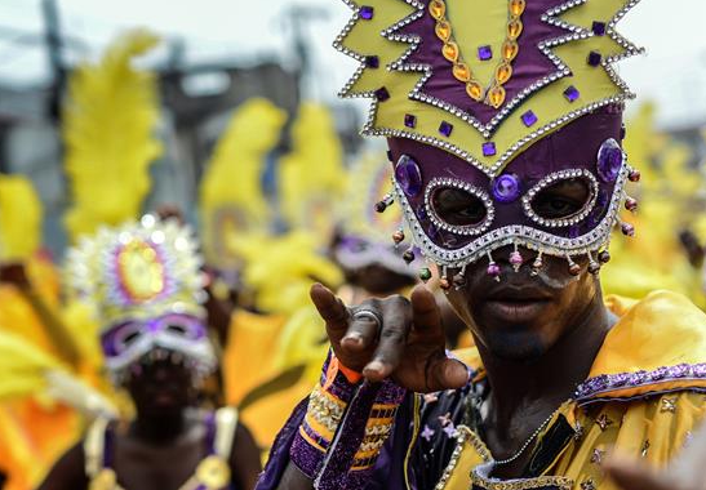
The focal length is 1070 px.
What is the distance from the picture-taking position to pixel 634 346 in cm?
181

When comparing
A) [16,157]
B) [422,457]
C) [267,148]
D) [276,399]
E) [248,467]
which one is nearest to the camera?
[422,457]

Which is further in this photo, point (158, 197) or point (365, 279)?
point (158, 197)

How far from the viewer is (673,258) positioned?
1106 centimetres

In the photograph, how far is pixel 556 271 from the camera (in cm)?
183

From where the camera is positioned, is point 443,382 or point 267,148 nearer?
point 443,382

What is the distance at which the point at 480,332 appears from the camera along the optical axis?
1.87 metres

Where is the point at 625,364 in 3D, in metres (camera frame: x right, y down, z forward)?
(0.46, 0.20, 1.79)

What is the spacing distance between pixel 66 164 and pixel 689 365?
5596 millimetres

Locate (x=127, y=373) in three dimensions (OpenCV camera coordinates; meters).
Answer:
(-0.89, 0.51, 4.29)

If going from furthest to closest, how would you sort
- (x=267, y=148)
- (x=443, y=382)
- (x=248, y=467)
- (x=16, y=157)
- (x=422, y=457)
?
(x=16, y=157), (x=267, y=148), (x=248, y=467), (x=422, y=457), (x=443, y=382)

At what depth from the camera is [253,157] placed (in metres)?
11.7

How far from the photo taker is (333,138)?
1309 cm

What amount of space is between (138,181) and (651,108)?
7183mm

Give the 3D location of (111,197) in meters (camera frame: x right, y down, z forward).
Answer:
(-1.44, -0.28, 6.48)

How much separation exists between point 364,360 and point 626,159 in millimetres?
617

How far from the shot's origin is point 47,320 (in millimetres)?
6315

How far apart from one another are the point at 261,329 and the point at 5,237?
10.2 feet

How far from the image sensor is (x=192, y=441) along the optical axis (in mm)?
4269

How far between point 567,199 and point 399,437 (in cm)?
53

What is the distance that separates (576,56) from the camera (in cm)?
184

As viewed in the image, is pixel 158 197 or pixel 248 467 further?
pixel 158 197

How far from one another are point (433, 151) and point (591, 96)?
295 mm
